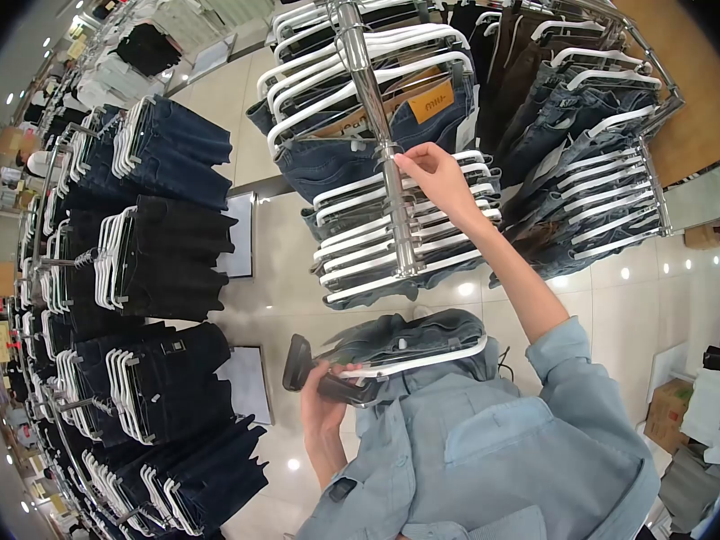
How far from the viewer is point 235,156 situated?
1841mm

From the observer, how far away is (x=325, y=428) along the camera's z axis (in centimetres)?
38.0

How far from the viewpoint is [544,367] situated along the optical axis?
30.4 cm

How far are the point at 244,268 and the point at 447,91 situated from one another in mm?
1730

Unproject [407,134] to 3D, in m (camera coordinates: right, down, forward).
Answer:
(0.087, -0.250, 0.466)

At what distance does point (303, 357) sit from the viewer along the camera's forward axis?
42.4 centimetres

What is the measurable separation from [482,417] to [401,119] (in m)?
0.46

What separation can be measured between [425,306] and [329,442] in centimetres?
126.5

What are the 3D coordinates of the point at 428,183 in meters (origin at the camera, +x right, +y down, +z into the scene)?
(0.092, -0.116, 0.352)

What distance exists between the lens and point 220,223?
3.843 feet

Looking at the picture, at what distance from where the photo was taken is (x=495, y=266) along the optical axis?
35.4cm

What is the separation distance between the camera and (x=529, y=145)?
1.628ft

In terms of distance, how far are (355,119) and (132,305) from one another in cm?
96.9

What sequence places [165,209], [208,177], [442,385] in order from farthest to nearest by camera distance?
[208,177], [165,209], [442,385]

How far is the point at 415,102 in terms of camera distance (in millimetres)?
385

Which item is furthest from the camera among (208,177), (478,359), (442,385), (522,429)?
(208,177)

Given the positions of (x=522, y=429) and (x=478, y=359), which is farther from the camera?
(x=478, y=359)

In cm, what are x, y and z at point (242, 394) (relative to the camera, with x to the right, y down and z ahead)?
(-83.8, 88.0, 170.3)

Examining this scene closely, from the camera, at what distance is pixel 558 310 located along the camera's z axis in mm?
321

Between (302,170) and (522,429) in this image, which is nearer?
(522,429)

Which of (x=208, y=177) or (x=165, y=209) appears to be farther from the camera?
(x=208, y=177)

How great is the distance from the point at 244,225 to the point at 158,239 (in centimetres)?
97.2

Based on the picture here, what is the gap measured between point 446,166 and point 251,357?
179.0 cm
